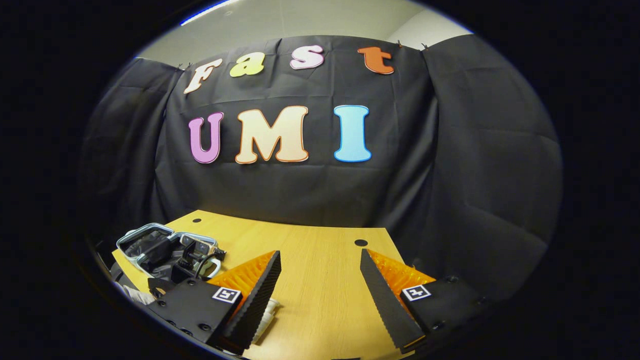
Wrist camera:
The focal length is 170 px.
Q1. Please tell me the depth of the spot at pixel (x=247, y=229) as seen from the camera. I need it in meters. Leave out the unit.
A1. 0.696

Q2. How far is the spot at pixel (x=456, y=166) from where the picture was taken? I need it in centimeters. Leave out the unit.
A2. 53.8

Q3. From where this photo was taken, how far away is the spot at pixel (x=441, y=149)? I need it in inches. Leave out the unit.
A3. 25.2

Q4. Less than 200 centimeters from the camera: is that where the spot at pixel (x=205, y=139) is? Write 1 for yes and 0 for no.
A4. 1

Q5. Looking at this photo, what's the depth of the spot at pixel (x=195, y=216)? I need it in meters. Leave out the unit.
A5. 0.780

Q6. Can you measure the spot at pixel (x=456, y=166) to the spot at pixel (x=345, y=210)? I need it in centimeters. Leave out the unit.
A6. 59.3

